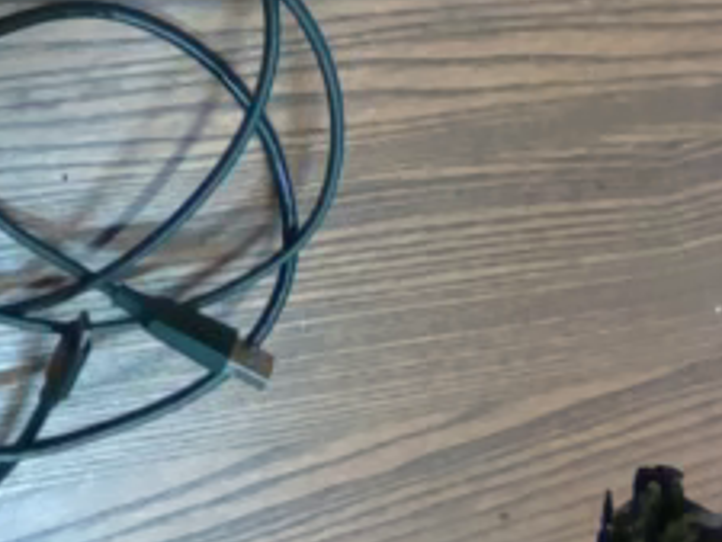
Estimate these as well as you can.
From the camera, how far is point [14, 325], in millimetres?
287
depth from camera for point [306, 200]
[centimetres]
32.0
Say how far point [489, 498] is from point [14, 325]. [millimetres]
199
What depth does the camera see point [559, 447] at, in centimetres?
41.2
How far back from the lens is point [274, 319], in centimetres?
30.8
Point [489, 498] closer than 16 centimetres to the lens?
Nope
